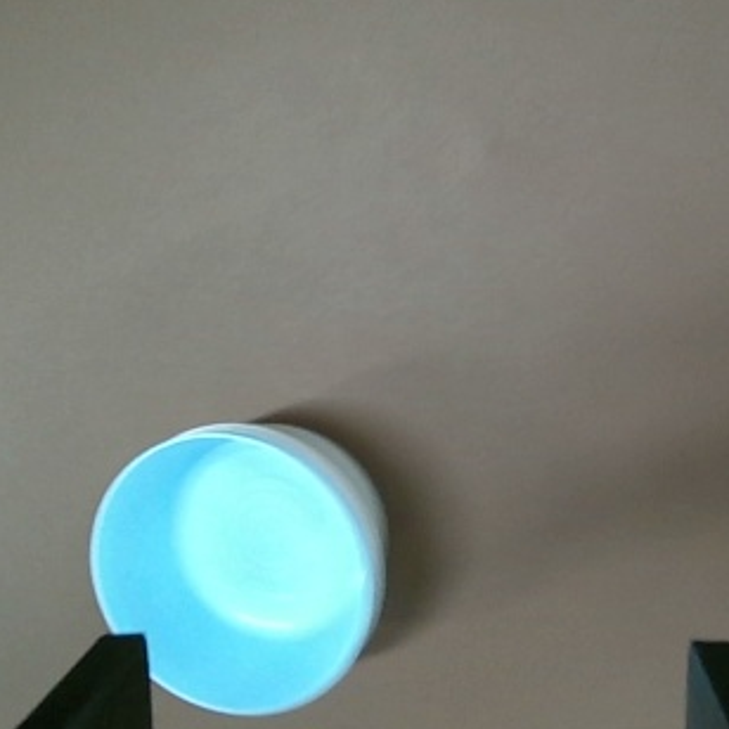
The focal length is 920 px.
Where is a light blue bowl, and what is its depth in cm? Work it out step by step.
Position in the image: (237, 536)
Endpoints: (93, 569), (382, 569)
Size in the image = 382 - 93 = 289 px
Real size ~ 12.1 cm
Depth = focal length * real size / size in the image = 920 * 12.1 / 289 = 38.5 cm
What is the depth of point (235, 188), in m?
0.409
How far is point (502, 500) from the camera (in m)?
0.404
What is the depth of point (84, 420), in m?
0.437
